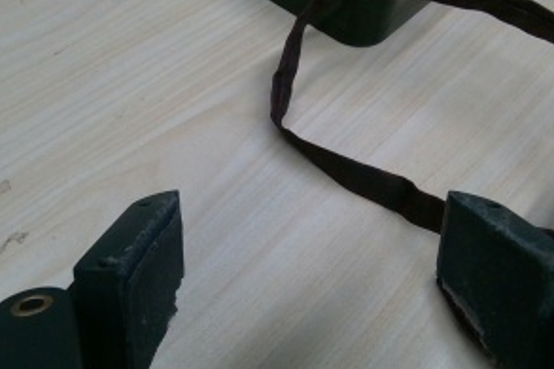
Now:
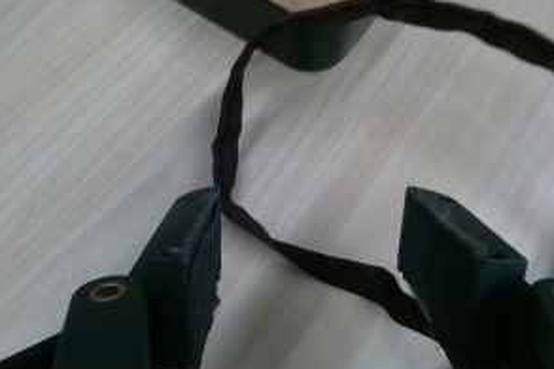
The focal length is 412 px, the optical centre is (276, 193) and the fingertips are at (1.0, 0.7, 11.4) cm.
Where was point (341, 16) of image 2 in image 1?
out of view
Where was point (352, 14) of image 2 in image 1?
out of view
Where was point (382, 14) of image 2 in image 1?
out of view
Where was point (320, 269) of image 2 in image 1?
[348, 180]
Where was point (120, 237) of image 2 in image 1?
[187, 142]
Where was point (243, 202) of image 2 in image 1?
[292, 127]
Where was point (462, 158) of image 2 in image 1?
[478, 119]
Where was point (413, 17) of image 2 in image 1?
out of view
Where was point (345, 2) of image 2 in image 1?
out of view
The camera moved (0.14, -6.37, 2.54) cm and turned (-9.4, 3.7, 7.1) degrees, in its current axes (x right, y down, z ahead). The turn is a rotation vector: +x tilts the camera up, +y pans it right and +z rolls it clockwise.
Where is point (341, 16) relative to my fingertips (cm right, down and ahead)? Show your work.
Match in image 1: out of view, so can't triangulate
Depth by eye ~ 14.7 cm
Right of the camera = (x - centre x) * depth / focal length = (341 - 276) * 14.7 / 412 = 2.3 cm
Down from the camera = (y - centre y) * depth / focal length = (16 - 193) * 14.7 / 412 = -6.3 cm
Offset = (right, down, depth) - fingertips = (2.3, -6.3, 14.7) - (1.0, 0.7, 11.4) = (1.3, -7.0, 3.3) cm
Between the fingers? no
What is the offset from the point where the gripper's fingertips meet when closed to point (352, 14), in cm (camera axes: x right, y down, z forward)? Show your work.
Match in image 1: out of view, so can't triangulate
Depth by eye ~ 14.7 cm
Right of the camera = (x - centre x) * depth / focal length = (352 - 276) * 14.7 / 412 = 2.7 cm
Down from the camera = (y - centre y) * depth / focal length = (14 - 193) * 14.7 / 412 = -6.4 cm
Offset = (right, down, depth) - fingertips = (2.7, -6.4, 14.7) - (1.0, 0.7, 11.4) = (1.7, -7.1, 3.3) cm
Between the fingers? no
